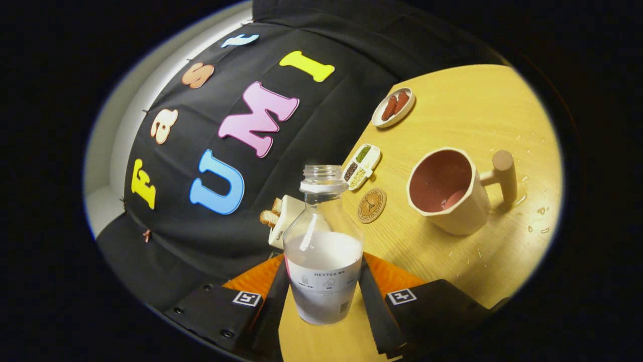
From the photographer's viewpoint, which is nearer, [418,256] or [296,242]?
[296,242]

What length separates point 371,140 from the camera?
1.913 feet

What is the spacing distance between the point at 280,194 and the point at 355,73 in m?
0.822

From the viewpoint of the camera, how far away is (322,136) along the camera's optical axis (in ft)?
2.312

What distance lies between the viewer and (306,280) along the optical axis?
0.097m

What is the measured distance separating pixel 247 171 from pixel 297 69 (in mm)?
628

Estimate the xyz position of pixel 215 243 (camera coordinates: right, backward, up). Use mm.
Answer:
(-598, -691, -346)

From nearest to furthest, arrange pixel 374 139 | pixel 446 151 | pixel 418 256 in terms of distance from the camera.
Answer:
1. pixel 446 151
2. pixel 418 256
3. pixel 374 139

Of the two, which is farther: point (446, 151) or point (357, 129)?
point (357, 129)

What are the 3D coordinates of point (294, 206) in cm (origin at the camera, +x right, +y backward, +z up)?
(-9.1, -46.3, -6.4)

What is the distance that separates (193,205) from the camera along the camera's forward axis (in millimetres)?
631

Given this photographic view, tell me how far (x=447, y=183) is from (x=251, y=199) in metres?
0.726

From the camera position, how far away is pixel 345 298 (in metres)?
0.108

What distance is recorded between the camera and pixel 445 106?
300 millimetres

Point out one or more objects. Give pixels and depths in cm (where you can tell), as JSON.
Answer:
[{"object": "cream cup", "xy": [449, 193], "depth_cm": 18.0}, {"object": "round brown coaster", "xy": [371, 205], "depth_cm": 36.3}, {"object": "clear uncapped bottle", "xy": [324, 251]}, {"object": "wooden table", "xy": [467, 115]}]

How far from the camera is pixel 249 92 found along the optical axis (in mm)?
584

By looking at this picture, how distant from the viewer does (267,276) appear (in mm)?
97

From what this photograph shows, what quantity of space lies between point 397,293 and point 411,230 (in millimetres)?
191
